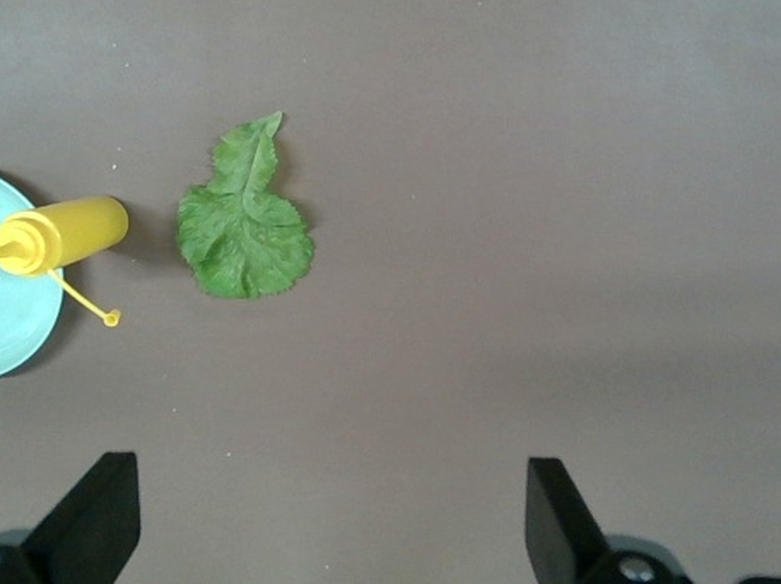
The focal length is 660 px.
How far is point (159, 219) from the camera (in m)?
0.600
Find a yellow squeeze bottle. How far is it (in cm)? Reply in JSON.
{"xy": [38, 241], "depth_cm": 44.9}
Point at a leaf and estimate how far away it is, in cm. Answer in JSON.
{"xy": [243, 238], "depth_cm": 59.4}
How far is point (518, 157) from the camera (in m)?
0.599
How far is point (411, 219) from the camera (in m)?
0.605
